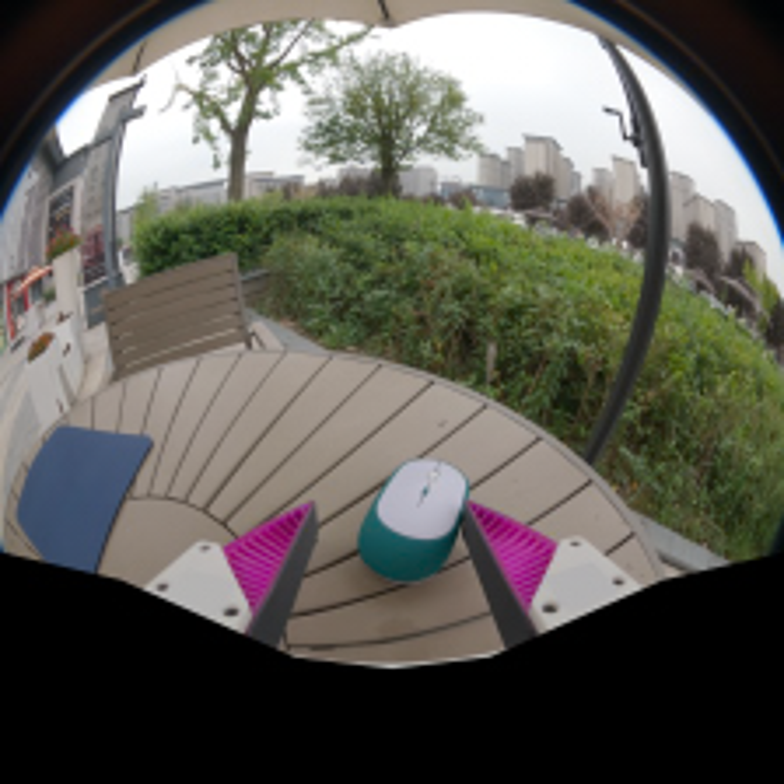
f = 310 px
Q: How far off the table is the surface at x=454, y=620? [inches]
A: Its height is 0.0 inches.
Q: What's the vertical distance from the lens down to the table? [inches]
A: It's 7.5 inches up.
